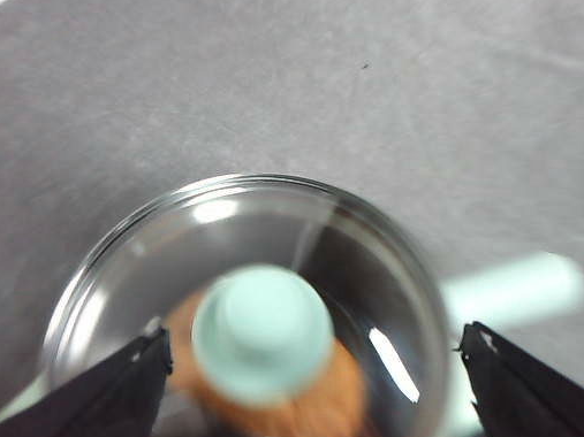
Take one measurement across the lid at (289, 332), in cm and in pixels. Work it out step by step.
Real size ≈ 15.9 cm
Edge pixels: (47, 331), (446, 333)
Apparent size = √((446 − 47)² + (333 − 331)²) = 399 px
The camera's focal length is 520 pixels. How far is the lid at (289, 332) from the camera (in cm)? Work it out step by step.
Distance from the camera = focal length × real size ÷ apparent size = 520 × 15.9 ÷ 399 = 20.7 cm
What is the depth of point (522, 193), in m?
0.43
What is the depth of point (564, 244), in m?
0.41
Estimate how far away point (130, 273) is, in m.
0.23
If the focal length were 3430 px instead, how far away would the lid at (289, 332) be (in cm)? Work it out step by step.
Distance from the camera = focal length × real size ÷ apparent size = 3430 × 15.9 ÷ 399 = 136.7 cm
